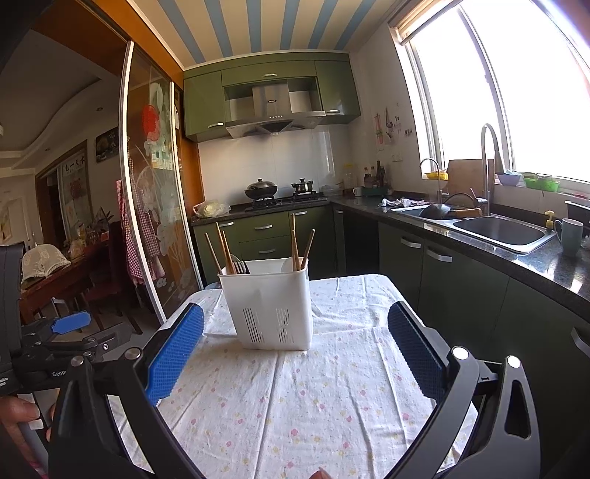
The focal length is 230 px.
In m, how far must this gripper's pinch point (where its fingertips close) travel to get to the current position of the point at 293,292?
0.216

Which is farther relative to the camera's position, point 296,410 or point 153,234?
point 153,234

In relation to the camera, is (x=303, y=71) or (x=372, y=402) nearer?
(x=372, y=402)

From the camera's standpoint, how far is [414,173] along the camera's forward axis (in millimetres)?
1532

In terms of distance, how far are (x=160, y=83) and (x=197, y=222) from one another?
1.330 m

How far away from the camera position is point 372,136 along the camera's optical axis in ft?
6.577

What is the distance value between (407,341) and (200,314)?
104 millimetres

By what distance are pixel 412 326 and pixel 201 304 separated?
60.8 cm

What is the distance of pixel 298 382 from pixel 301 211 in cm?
178.4

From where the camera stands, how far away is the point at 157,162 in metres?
1.371

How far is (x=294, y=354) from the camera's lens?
37.1cm

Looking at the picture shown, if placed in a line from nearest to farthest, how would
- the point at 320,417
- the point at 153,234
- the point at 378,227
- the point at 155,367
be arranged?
the point at 155,367 → the point at 320,417 → the point at 378,227 → the point at 153,234

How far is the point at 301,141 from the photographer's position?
7.855 ft

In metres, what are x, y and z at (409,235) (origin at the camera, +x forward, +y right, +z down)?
(0.860, 0.482, -0.031)

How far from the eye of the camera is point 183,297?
158.1 cm

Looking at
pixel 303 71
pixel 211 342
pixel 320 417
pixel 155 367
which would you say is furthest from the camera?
pixel 303 71

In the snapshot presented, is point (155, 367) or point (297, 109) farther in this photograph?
point (297, 109)

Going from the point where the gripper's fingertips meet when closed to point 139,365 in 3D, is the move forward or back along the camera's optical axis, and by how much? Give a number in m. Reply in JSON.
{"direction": "back", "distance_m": 0.067}

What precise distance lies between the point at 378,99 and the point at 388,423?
7.386ft

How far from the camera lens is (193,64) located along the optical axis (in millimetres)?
1610

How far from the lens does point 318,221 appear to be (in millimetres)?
2053

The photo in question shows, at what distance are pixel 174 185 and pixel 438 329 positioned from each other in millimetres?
2013

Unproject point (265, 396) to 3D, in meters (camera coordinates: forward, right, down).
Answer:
(0.282, -0.041, 0.229)

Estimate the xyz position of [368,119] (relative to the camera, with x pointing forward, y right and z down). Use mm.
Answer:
(1952, 759, -1239)

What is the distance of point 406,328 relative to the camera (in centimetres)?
9.0

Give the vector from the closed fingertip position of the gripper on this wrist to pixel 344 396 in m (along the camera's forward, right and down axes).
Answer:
(0.136, 0.073, 0.182)

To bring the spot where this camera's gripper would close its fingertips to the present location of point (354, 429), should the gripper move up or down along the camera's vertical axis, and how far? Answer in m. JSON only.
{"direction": "down", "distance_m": 0.197}
